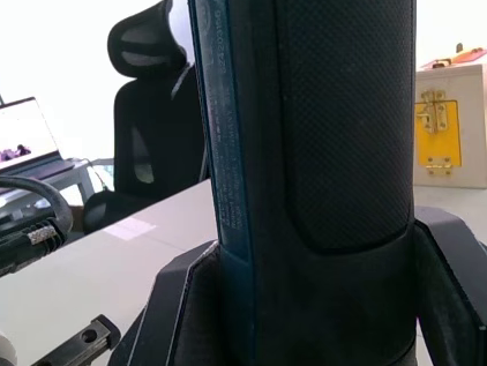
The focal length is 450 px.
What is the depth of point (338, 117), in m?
0.065
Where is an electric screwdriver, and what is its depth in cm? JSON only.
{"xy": [306, 34], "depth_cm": 6.1}
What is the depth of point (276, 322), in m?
0.077
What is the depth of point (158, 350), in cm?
6.4
